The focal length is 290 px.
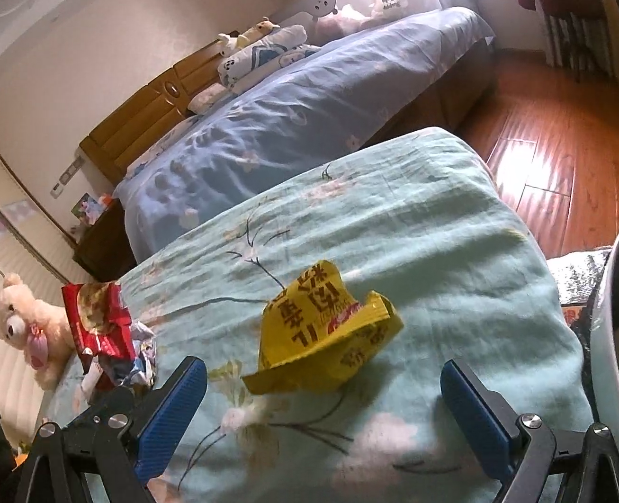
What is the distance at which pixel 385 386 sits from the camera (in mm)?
120

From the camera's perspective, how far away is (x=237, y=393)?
0.16m

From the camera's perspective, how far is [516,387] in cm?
8.5

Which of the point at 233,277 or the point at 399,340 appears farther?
the point at 233,277

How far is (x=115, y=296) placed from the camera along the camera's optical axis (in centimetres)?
21.1

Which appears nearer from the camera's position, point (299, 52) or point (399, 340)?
point (399, 340)

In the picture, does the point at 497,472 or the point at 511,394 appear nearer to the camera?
the point at 497,472

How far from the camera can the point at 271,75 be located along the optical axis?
145.1 centimetres

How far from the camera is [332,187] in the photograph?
0.853 feet

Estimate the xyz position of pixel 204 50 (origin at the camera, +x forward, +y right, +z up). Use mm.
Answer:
(2103, -976, 1867)

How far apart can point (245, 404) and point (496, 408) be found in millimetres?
133

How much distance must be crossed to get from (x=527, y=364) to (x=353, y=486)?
89mm

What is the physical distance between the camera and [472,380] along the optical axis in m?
0.08

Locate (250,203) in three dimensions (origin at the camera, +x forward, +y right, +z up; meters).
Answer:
(0.321, -0.066, 0.054)

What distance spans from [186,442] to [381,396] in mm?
131

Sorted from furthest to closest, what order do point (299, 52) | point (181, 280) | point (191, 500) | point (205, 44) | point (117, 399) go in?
1. point (205, 44)
2. point (299, 52)
3. point (181, 280)
4. point (117, 399)
5. point (191, 500)

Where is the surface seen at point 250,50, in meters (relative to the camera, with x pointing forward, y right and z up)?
(1.391, -0.351, 1.178)

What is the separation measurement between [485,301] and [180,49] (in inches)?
116.88

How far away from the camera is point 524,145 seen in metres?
0.84

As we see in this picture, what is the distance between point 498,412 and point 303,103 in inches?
24.31

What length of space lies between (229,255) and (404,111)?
2.344ft

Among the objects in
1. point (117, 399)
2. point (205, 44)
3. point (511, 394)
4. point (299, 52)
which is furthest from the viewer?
point (205, 44)

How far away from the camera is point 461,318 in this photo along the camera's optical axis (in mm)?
121
